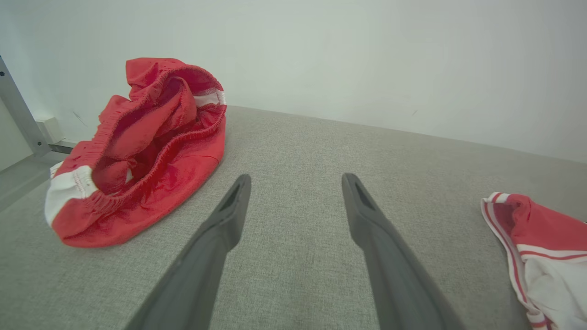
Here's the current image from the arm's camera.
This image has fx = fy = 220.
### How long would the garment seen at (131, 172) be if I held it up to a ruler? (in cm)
20.3 centimeters

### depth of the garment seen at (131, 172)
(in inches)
8.2 inches

